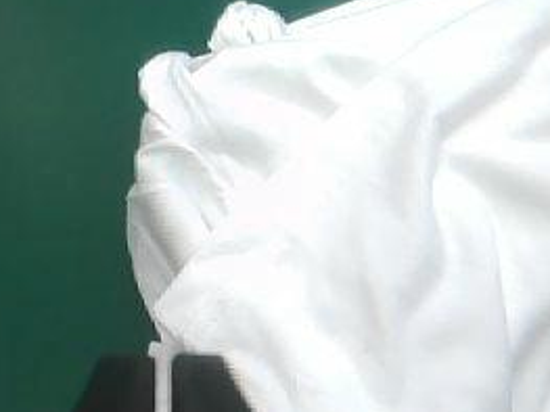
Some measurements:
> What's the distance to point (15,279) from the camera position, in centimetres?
42.6 cm
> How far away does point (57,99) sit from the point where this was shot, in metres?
0.436 m
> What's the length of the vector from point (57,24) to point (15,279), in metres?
0.113 m
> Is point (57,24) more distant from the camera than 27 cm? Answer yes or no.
Yes
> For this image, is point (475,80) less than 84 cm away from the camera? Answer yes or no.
Yes
